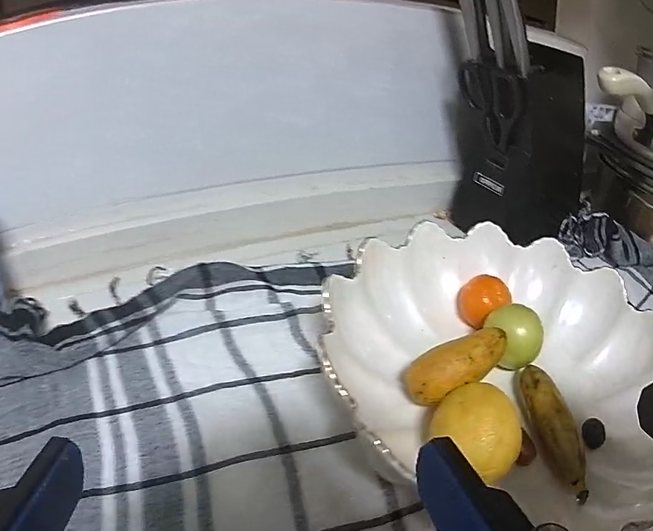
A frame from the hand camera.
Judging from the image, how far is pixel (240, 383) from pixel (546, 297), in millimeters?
270 mm.
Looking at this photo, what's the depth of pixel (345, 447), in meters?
0.27 m.
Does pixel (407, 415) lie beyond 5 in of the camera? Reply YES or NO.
YES.
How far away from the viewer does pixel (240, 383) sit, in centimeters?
31 cm.
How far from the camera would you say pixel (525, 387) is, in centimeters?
29 cm.
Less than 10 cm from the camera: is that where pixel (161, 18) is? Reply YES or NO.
NO.
